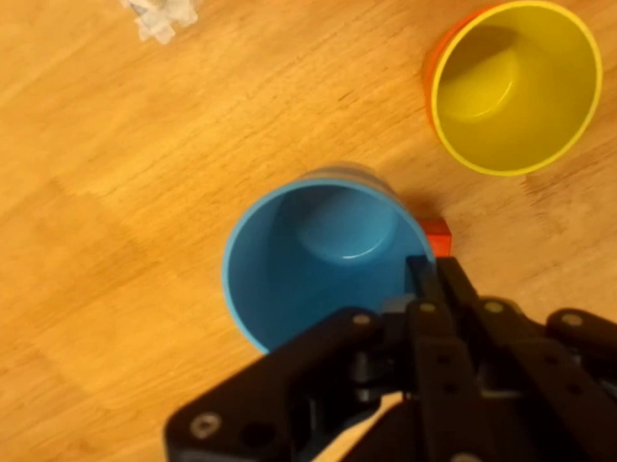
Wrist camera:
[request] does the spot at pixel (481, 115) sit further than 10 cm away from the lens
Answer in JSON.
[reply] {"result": true}
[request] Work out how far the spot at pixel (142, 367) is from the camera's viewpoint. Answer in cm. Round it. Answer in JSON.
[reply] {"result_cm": 44}
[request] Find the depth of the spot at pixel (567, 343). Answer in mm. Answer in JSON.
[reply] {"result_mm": 111}
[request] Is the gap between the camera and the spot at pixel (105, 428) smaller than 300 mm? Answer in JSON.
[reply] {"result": false}
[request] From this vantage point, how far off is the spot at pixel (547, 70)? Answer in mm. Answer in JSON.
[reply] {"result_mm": 246}
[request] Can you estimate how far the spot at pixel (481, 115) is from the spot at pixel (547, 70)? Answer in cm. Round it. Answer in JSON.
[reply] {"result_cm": 6}
